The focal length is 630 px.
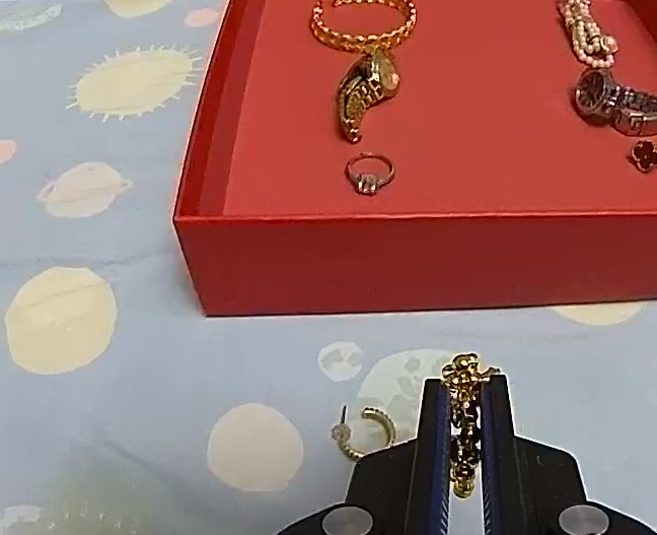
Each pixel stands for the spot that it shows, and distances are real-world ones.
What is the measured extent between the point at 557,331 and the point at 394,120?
0.408 feet

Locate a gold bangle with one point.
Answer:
[363, 17]

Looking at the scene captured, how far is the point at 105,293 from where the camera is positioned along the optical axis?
223mm

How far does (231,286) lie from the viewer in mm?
201

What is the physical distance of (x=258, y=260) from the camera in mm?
191

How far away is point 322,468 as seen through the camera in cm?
18.3

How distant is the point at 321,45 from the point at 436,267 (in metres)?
0.17

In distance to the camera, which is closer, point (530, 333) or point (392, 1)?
point (530, 333)

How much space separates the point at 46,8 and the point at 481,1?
0.28 m

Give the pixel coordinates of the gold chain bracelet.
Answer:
[464,426]

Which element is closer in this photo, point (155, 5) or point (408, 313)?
point (408, 313)

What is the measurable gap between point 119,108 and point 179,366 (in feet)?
0.48

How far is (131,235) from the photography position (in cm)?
23.9

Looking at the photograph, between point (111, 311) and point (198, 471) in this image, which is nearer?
point (198, 471)

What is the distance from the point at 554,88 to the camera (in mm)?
293

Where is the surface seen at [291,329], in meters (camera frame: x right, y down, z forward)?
(-0.013, 0.021, 0.212)

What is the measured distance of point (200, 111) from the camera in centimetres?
20.9

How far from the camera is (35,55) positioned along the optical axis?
318 mm

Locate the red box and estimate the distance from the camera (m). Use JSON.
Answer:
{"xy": [508, 264], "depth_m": 0.193}

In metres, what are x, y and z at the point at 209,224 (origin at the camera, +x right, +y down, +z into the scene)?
(-0.035, -0.012, 0.179)
